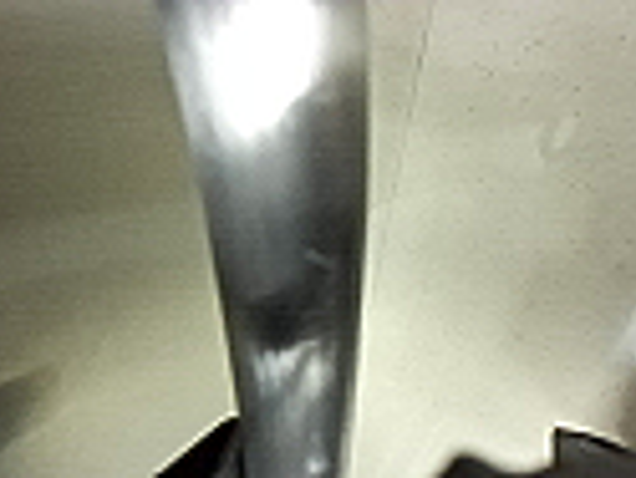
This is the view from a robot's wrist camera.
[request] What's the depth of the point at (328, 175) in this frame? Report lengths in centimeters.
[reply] 8.7cm
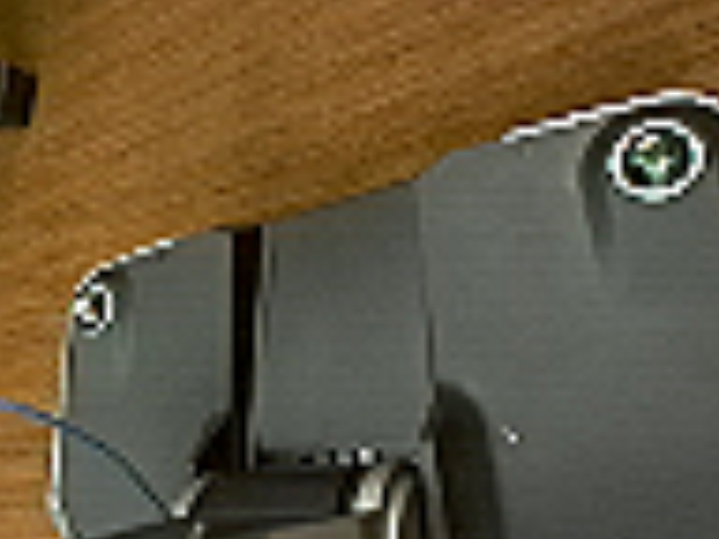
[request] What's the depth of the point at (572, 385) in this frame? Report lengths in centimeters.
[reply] 46.7cm
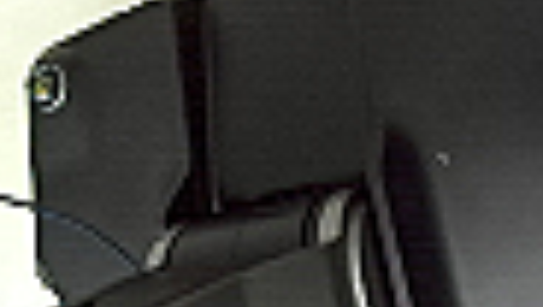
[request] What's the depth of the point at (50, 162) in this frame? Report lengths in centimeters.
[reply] 63.3cm
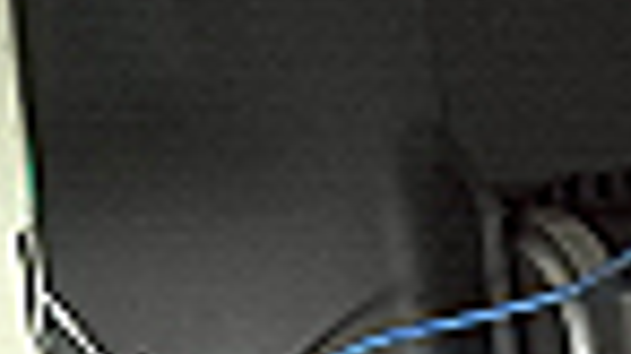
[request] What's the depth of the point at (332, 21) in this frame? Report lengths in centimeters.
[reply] 42.9cm
